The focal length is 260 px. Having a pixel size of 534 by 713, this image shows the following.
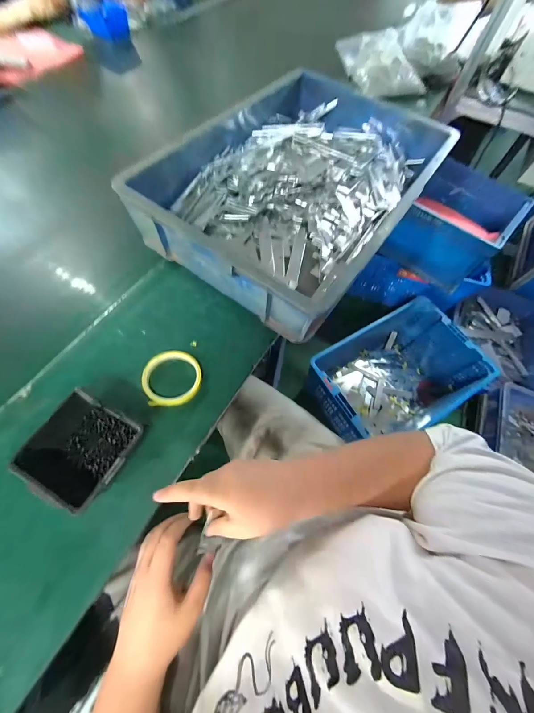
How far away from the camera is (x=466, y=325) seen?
4.475 ft

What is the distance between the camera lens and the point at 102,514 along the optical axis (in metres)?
0.359

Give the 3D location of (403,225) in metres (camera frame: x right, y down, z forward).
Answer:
(0.550, -0.528, 1.062)

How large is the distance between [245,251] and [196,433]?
36.0cm

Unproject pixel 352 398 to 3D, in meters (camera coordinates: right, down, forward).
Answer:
(0.385, 0.190, 1.187)

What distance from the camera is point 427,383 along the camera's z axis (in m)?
1.229

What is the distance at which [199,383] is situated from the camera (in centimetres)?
43.4

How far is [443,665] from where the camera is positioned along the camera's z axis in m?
0.150

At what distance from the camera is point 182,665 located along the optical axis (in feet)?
1.218

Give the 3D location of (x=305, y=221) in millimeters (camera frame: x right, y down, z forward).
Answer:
(86, -300, 587)

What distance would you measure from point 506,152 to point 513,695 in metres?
2.469

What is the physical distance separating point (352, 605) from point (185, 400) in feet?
1.046

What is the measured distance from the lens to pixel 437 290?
1143 millimetres

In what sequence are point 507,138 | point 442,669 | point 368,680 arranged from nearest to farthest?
point 442,669
point 368,680
point 507,138

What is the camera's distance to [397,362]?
1341 millimetres

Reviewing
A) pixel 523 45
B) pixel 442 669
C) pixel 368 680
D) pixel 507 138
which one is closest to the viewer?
pixel 442 669

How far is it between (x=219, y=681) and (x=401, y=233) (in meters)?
1.319

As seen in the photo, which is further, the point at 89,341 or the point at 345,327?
the point at 345,327

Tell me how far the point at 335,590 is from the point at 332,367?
1049mm

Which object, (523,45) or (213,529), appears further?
(523,45)

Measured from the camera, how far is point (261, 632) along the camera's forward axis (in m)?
0.255

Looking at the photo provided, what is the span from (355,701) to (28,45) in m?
1.597
